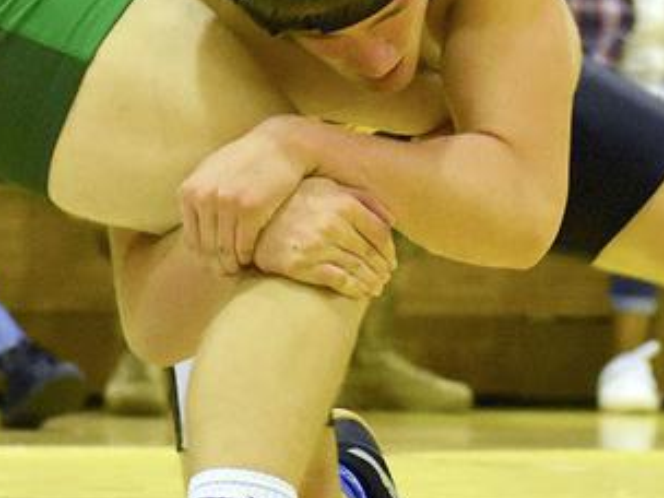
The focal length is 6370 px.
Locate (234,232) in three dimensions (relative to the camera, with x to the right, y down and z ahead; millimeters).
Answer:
(-71, -12, 4633)

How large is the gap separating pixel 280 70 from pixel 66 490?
12.6 ft

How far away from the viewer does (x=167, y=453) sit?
10.0 meters

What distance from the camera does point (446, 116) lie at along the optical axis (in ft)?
16.8

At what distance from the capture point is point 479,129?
489cm

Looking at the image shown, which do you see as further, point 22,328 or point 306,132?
point 22,328

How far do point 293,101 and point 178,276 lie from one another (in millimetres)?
164

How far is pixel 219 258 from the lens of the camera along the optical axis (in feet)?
15.4

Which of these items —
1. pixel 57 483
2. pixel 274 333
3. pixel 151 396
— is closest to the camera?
pixel 274 333

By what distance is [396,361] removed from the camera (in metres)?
12.6

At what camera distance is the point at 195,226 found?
4.67 m

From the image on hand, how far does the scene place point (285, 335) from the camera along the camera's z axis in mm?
4678

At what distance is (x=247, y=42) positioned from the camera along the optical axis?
4.89 metres

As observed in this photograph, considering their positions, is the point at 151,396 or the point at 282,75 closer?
the point at 282,75

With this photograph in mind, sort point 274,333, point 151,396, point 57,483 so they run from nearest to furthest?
point 274,333 < point 57,483 < point 151,396

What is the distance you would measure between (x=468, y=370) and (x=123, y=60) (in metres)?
8.64

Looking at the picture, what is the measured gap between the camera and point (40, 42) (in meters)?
4.83

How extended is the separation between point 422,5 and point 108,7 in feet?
0.78

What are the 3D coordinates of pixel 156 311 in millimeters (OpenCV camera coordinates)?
(-139, 49, 5032)

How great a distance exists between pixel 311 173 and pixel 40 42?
0.25m

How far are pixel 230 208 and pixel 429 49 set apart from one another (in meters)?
0.62

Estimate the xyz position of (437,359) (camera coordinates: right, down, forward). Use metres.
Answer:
(0.22, 0.23, 13.35)

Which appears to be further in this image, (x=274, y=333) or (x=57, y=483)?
(x=57, y=483)
